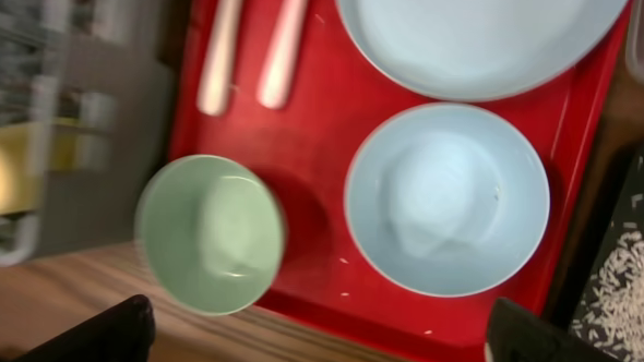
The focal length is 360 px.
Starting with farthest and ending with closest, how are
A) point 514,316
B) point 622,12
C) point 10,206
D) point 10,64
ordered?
point 10,64 → point 10,206 → point 622,12 → point 514,316

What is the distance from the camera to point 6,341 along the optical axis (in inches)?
15.09

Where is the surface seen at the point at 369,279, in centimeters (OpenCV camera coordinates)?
(3.7, 7.8, 27.7)

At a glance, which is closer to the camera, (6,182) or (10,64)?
(6,182)

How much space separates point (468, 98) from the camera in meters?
0.241

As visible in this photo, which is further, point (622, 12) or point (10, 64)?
point (10, 64)

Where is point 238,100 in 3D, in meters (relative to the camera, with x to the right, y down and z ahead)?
(-0.070, -0.068, 0.298)

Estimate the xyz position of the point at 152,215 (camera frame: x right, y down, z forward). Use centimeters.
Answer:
(-13.2, 2.7, 27.4)

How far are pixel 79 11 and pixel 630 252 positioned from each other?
398mm

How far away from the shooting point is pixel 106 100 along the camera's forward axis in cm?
26.4

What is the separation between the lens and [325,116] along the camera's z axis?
0.281 m

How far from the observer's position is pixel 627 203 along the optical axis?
23.4 centimetres

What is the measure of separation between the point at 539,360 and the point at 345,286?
216mm

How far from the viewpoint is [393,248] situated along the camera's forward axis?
0.259m

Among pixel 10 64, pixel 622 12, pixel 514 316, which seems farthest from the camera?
pixel 10 64

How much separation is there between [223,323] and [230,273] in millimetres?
52

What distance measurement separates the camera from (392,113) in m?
0.269

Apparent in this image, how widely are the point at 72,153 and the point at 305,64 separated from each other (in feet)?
0.601

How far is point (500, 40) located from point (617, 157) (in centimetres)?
11.1

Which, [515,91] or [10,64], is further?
[10,64]

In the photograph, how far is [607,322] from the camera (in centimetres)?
23.9

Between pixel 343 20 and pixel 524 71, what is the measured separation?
129 mm

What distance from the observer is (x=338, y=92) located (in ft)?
0.911
